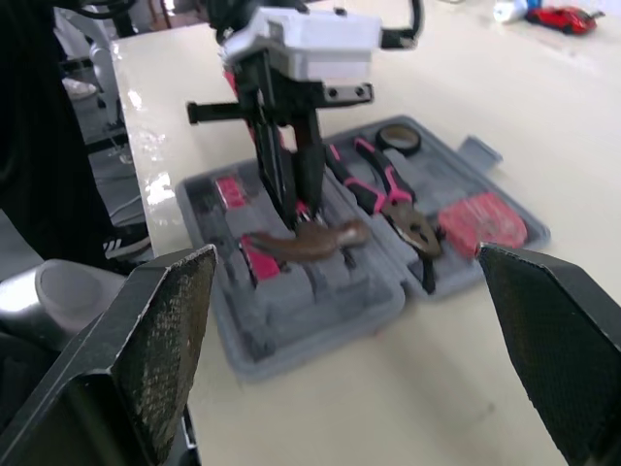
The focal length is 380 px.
Tell me the distance from the camera to the black tape roll at [399, 139].
Answer:
The black tape roll at [399, 139] appears at a camera distance of 14.8 in.
How much distance separates the camera from the surface at [465, 240]?
Answer:
The distance between the lens and the surface at [465, 240] is 11.1 in.
Determine the additional camera distance of the surface at [260, 214] over the surface at [307, 213].
Answer:
Relative to the camera, the surface at [260, 214] is deeper than the surface at [307, 213] by 2.7 in.
distance camera the surface at [351, 278]
Answer:
In this image, the depth of the surface at [351, 278] is roughly 10.8 in.
how far is it the black tape roll at [399, 139] to the surface at [260, 214]
Answer:
The vector from the black tape roll at [399, 139] to the surface at [260, 214] has a length of 6.4 in.
Tell me how far into the scene the surface at [371, 208] sits, measured from the camera.
Answer:
Along the camera's viewing axis, the surface at [371, 208] is 12.3 in out.
distance camera the surface at [608, 358]
Answer:
The z-distance from the camera to the surface at [608, 358] is 2.3 in.
Estimate the camera's range to the surface at [24, 301].
Answer:
From where the picture was taken, the surface at [24, 301] is about 14.0 in away.
